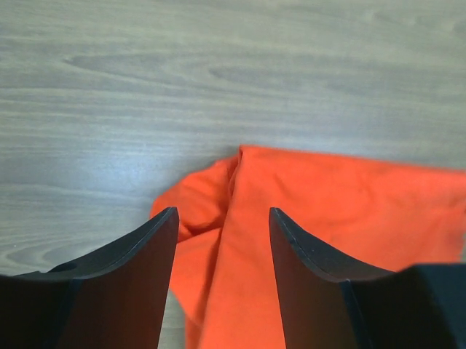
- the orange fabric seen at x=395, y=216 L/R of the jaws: right
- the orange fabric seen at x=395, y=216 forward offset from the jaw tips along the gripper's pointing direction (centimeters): 6.1
